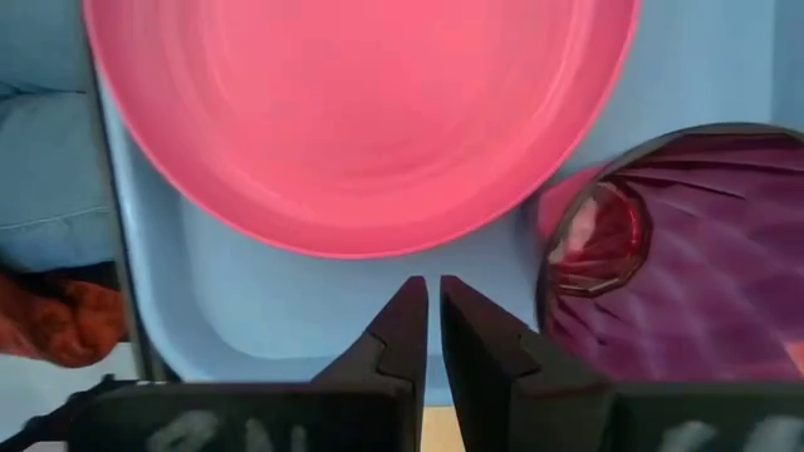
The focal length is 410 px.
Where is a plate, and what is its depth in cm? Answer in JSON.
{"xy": [364, 113], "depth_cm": 21.6}
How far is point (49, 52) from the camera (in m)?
0.368
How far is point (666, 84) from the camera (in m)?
0.200
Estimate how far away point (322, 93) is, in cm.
21.7
